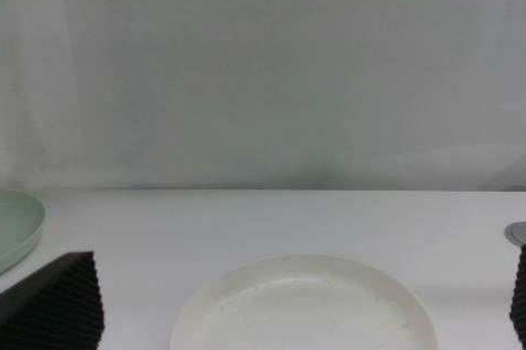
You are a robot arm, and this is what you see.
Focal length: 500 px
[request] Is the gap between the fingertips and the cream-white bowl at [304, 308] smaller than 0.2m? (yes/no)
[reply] No
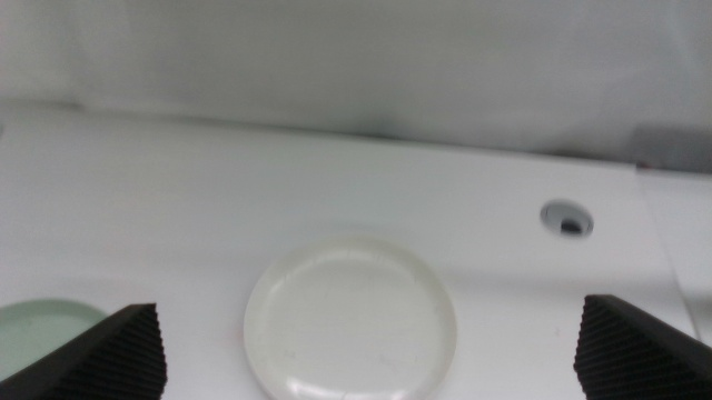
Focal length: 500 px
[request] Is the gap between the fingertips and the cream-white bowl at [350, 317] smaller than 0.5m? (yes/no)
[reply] Yes
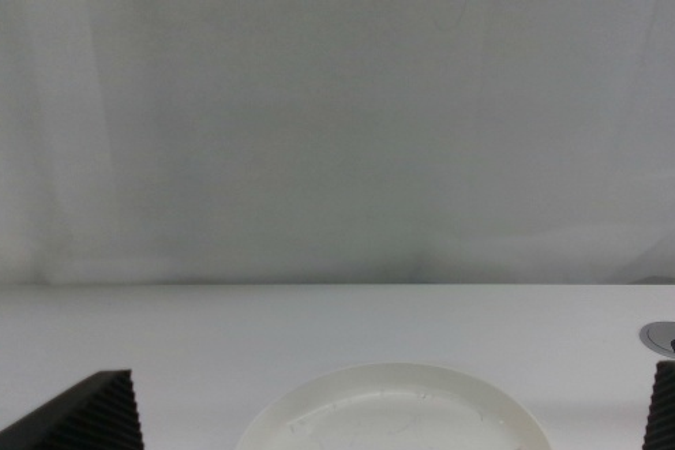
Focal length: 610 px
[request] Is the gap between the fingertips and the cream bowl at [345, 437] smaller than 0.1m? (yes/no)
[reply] No
